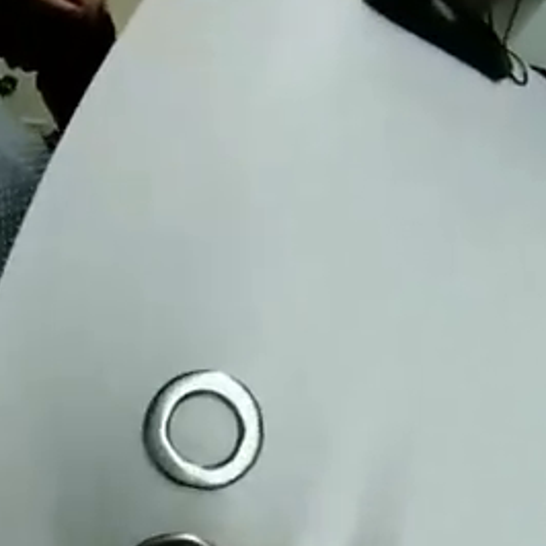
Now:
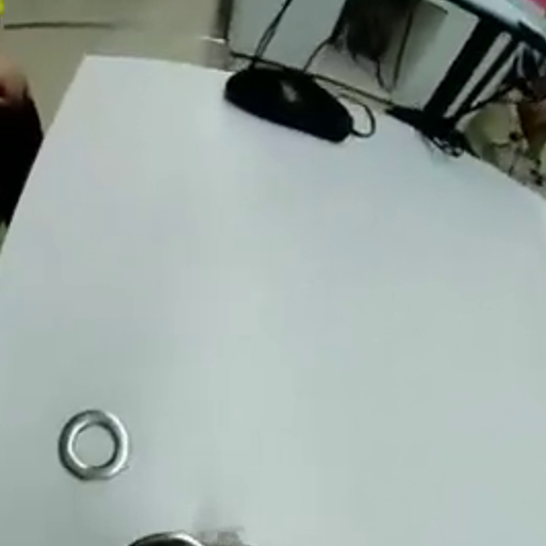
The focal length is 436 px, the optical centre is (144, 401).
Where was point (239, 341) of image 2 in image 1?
[419, 294]
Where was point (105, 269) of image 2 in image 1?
[230, 159]
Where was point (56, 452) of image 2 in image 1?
[137, 436]
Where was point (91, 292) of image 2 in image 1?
[209, 187]
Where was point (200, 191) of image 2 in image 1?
[353, 89]
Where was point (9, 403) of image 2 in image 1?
[64, 346]
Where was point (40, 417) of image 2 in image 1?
[114, 374]
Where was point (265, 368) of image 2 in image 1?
[450, 340]
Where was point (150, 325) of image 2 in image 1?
[300, 248]
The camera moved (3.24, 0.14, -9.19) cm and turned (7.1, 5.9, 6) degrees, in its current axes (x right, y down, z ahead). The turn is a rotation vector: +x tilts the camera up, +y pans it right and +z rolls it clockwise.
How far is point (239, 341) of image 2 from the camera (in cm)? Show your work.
Same point in image 1: (419, 294)
Lens distortion: too large to triangulate
Estimated depth ≈ 24.7 cm
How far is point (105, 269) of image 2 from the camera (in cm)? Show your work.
Same point in image 1: (230, 159)
Lens distortion: too large to triangulate
Estimated depth ≈ 25.6 cm
